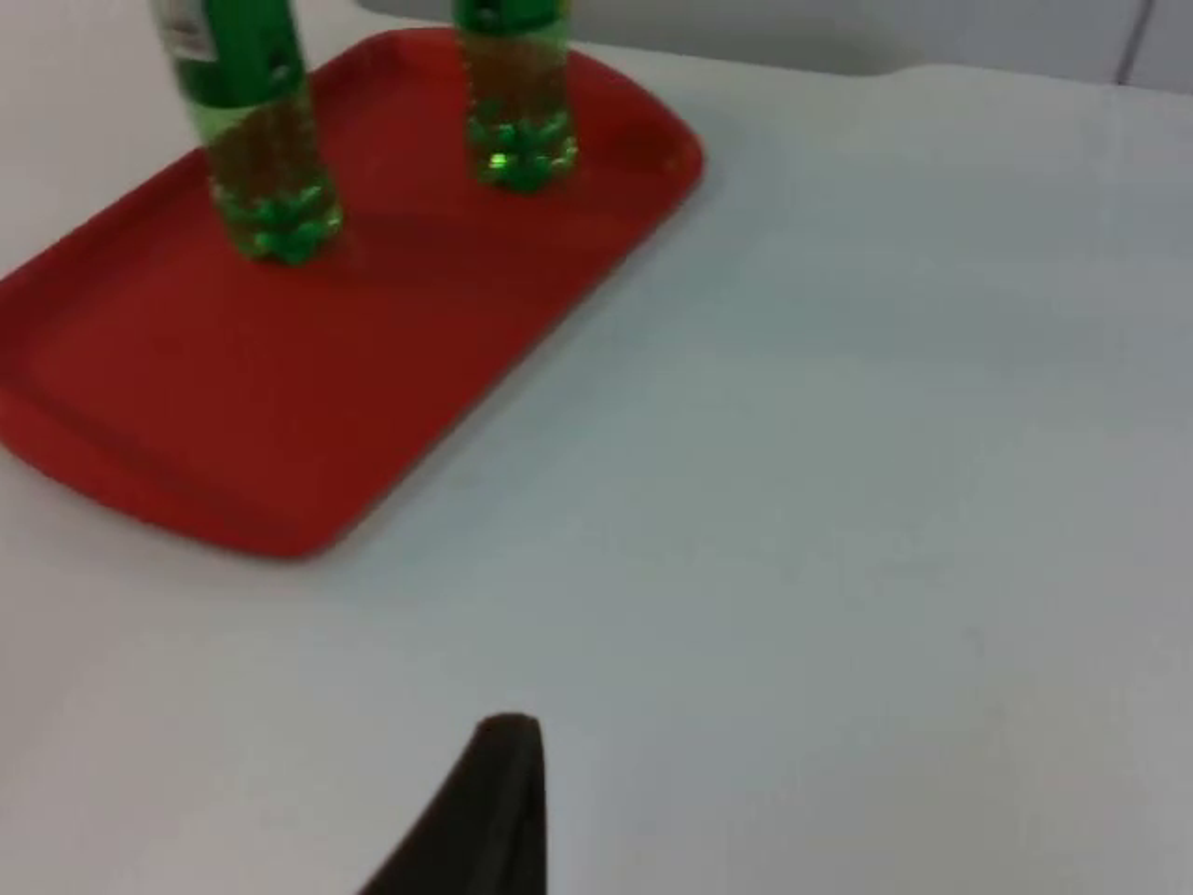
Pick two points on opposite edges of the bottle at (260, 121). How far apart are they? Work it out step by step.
Actual span: about 5.3 cm
Edges: (202, 138), (309, 108)
Span in pixels = sqrt((309 - 202)^2 + (138 - 108)^2) = 111 px
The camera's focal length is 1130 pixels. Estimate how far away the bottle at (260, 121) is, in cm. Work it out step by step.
Distance from the camera = focal length * actual span / span in pixels = 1130 * 5.3 / 111 = 54.0 cm
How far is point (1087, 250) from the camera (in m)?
0.60
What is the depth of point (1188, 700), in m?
0.43
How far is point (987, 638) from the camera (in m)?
0.45
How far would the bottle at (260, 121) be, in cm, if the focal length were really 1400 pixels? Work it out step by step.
Distance from the camera = focal length * actual span / span in pixels = 1400 * 5.3 / 111 = 66.8 cm
